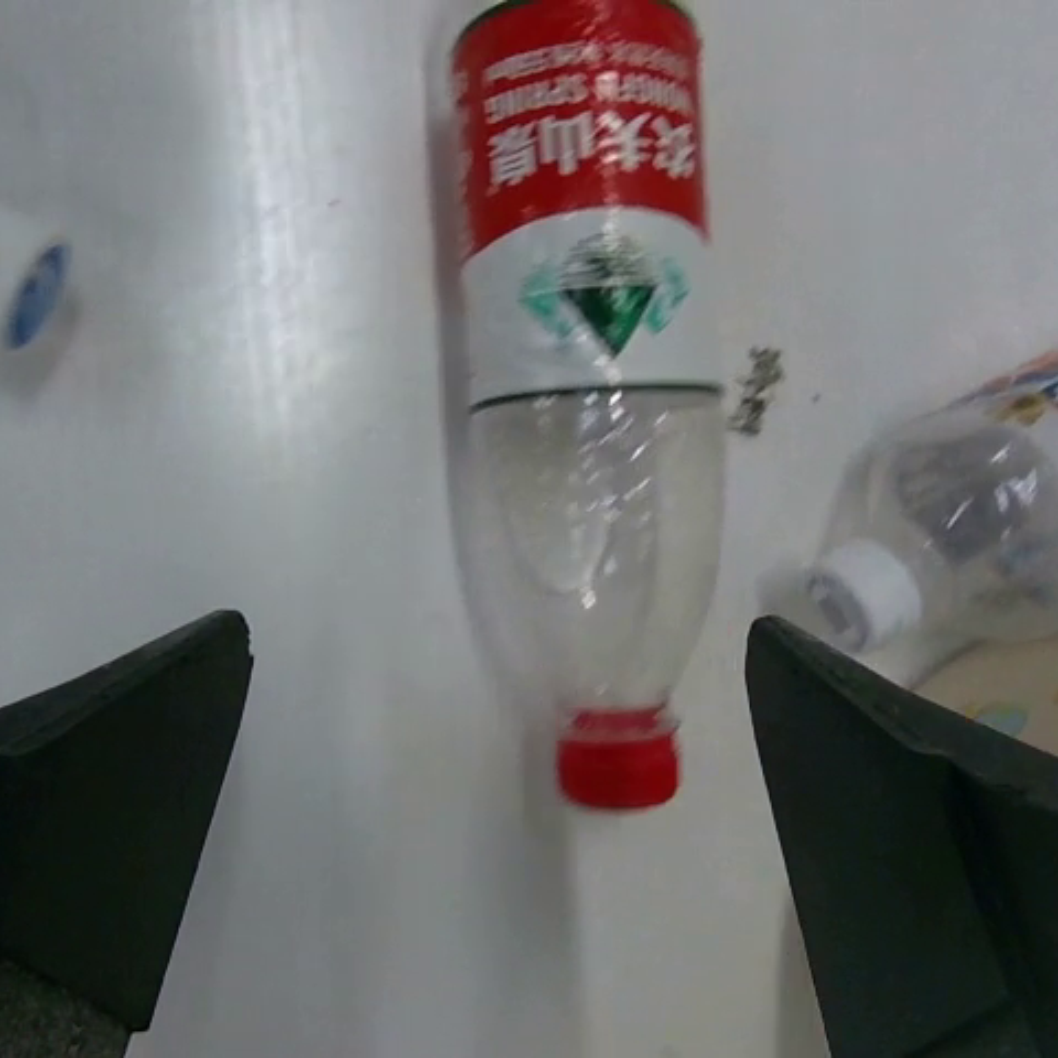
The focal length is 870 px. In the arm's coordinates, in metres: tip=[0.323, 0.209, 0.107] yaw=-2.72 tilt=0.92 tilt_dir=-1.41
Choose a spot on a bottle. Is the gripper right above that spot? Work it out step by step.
Bottle: at (1003, 512)
Spot straight below the gripper: (397, 594)
Offset right in the picture ≈ 0.162 m
Offset up in the picture ≈ 0.023 m
Picture right, in the arm's axes = (cos(yaw), sin(yaw)) = (cos(-2.72), sin(-2.72)) = (-0.912, -0.409)
Picture up, in the arm's axes = (-sin(yaw), cos(yaw)) = (0.409, -0.912)
Move = offset right × picture right + offset up × picture up = 0.162 × (-0.912, -0.409) + 0.023 × (0.409, -0.912) = (-0.138, -0.087) m
New position = tip + move = (0.323, 0.209) + (-0.138, -0.087) = (0.185, 0.122) m
Distance to move = √((-0.138)² + (-0.087)²) = 0.163 m
Lined up (within 0.02 m)? 0.163 ≥ 0.02, so no
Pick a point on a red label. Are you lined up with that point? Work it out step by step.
Red label: at (578, 98)
Spot straight below the gripper: (397, 594)
Offset right in the picture ≈ 0.029 m
Offset up in the picture ≈ 0.113 m
Picture right, in the arm's axes = (cos(yaw), sin(yaw)) = (cos(-2.72), sin(-2.72)) = (-0.912, -0.409)
Picture up, in the arm's axes = (-sin(yaw), cos(yaw)) = (0.409, -0.912)
Move = offset right × picture right + offset up × picture up = 0.029 × (-0.912, -0.409) + 0.113 × (0.409, -0.912) = (0.020, -0.115) m
New position = tip + move = (0.323, 0.209) + (0.020, -0.115) = (0.343, 0.094) m
Distance to move = √(0.020² + (-0.115)²) = 0.117 m
Lined up (within 0.02 m)? 0.117 ≥ 0.02, so no
